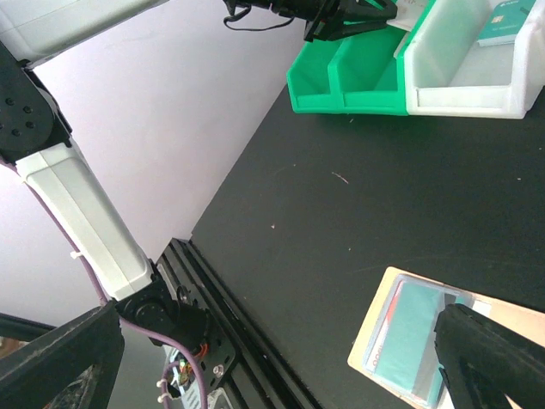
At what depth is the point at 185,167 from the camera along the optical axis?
2.442 feet

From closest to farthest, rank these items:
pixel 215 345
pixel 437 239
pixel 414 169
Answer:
pixel 437 239 < pixel 414 169 < pixel 215 345

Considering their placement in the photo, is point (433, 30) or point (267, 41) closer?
point (433, 30)

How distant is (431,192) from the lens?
0.354 m

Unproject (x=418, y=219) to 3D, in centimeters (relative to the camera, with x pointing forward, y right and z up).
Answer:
(35.0, 15.1, -1.6)

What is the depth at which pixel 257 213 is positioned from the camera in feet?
1.889

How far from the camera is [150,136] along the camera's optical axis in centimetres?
69.2

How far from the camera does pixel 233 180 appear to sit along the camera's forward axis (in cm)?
70.1

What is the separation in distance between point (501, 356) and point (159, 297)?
41.7cm

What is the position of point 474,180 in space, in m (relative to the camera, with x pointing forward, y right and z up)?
(0.326, 0.196, 0.024)

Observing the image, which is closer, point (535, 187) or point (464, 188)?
point (535, 187)

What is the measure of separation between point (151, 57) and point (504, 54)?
1.903ft

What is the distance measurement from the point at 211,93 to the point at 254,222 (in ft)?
1.088

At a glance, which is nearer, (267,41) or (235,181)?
(235,181)

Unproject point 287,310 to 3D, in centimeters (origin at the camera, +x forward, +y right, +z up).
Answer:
(41.9, 1.9, -13.2)

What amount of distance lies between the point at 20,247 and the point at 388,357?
67.7 cm

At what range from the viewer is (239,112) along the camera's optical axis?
77.0cm

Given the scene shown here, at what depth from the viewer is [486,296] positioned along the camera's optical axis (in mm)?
272

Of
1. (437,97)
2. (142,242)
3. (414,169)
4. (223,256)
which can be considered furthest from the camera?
(142,242)

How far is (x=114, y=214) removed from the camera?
38.2 centimetres

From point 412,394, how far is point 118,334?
263 millimetres

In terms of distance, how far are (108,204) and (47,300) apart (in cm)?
46.1

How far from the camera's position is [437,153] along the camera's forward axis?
37.1 centimetres
